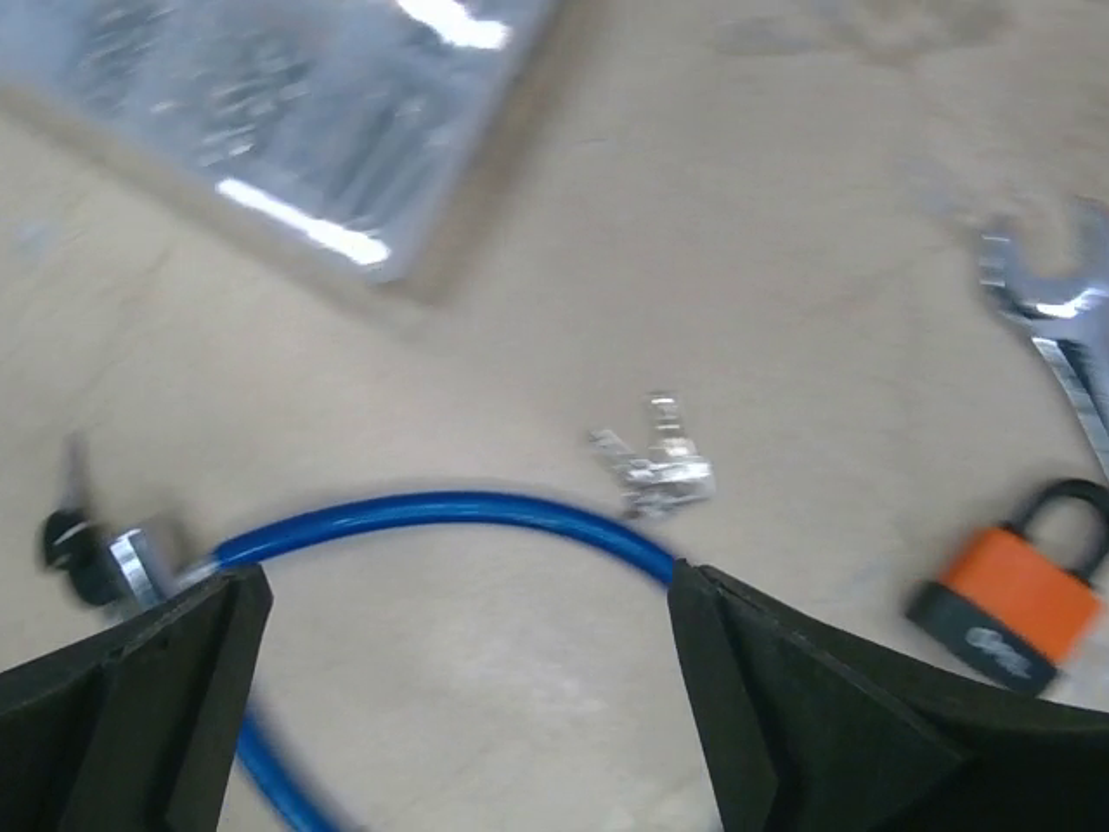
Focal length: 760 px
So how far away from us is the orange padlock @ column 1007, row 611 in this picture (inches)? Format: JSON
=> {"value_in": 9.3}
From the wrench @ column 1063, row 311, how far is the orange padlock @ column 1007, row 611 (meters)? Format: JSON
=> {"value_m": 0.099}
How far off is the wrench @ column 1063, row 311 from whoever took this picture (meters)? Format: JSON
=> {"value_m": 0.244}
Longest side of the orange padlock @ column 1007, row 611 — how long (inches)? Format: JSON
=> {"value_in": 3.0}
